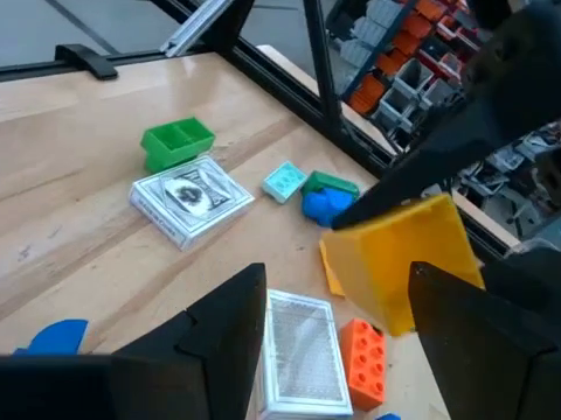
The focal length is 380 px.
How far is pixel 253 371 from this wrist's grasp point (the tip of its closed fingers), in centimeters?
3.5

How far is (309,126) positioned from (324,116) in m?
0.028

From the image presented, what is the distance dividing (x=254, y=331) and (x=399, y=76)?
2281mm

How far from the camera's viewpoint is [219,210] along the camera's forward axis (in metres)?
0.330

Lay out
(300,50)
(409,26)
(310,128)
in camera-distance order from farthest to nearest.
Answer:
(300,50) > (409,26) > (310,128)

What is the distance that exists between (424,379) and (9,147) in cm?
39.7

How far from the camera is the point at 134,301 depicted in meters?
0.259

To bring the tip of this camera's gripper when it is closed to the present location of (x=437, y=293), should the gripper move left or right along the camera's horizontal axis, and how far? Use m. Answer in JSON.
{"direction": "right", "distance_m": 0.020}

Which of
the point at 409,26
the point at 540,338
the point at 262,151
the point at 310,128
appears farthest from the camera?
the point at 409,26

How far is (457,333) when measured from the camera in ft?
0.250

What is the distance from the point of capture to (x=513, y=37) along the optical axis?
101 millimetres

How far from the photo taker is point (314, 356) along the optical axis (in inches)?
10.84

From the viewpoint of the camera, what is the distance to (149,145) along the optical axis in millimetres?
328

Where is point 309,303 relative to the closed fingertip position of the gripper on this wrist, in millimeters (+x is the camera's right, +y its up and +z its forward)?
(7, -58, 199)

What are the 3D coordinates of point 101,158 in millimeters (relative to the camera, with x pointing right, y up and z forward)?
(-155, 45, 332)

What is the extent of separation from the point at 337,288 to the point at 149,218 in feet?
0.587

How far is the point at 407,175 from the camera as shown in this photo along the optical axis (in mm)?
115

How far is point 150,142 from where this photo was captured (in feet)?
1.072

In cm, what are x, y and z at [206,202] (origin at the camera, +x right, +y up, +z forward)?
(-6.4, 0.7, 32.9)

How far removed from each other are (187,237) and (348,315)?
0.164 metres

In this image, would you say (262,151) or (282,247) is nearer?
(282,247)

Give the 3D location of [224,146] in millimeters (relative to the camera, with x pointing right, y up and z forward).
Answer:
(-63, 73, 435)

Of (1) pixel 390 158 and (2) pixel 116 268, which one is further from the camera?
(1) pixel 390 158

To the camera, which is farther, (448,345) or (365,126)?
(365,126)

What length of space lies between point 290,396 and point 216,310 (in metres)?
0.200

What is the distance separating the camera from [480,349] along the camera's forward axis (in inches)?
2.67

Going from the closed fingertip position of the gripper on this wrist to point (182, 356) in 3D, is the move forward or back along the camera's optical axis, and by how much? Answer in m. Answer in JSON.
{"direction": "back", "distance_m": 0.051}
